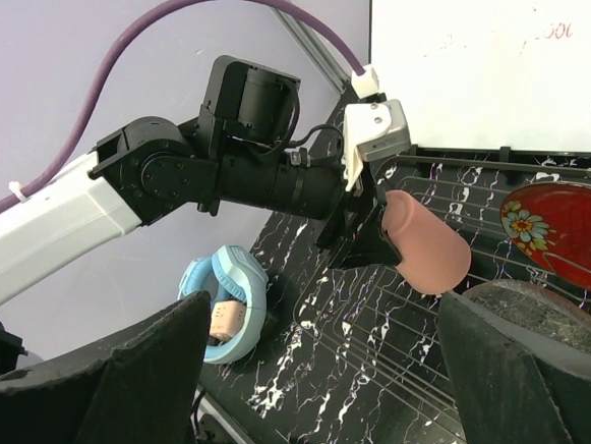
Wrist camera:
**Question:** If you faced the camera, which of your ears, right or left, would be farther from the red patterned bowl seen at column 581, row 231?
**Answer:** Right

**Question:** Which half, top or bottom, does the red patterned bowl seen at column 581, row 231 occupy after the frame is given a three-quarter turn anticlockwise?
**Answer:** Bottom

